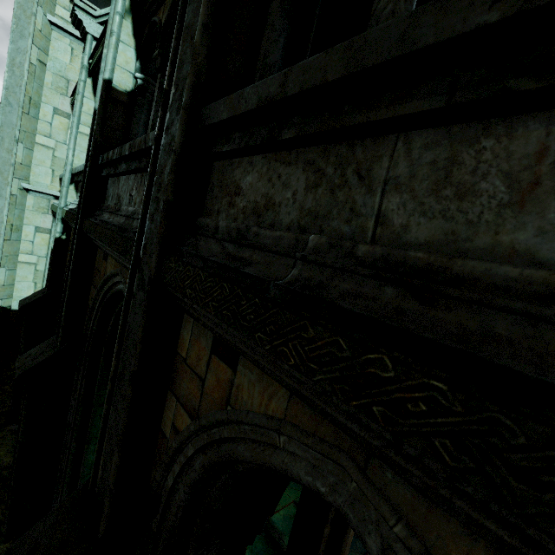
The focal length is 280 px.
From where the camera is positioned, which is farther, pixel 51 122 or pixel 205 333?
pixel 51 122

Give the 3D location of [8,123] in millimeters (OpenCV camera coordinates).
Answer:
(-7452, -4260, 7680)

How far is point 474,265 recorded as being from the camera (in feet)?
2.38

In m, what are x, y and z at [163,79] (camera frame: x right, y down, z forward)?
(-1.43, -2.48, 3.48)

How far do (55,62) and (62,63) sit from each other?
7.3 inches

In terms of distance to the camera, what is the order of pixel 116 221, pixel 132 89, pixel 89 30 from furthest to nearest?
pixel 89 30 > pixel 132 89 > pixel 116 221

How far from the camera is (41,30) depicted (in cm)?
771

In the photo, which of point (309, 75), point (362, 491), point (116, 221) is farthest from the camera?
point (116, 221)

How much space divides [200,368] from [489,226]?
5.31 ft

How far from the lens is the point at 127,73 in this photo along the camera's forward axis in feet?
13.3

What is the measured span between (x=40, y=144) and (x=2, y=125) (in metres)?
0.86

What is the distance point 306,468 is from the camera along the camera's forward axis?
1193mm

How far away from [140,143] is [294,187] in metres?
2.09

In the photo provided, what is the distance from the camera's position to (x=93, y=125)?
4199 mm

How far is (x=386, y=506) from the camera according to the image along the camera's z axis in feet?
2.82

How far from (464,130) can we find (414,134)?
0.48ft

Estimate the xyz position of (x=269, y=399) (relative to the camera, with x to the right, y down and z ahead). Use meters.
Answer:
(-0.04, 0.56, 1.29)

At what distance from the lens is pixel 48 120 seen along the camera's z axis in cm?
838

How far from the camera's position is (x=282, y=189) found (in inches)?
53.2

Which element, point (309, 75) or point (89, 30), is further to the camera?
point (89, 30)

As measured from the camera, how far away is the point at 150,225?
6.36 ft

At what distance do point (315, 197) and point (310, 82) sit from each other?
0.43 metres

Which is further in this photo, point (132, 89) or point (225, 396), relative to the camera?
point (132, 89)
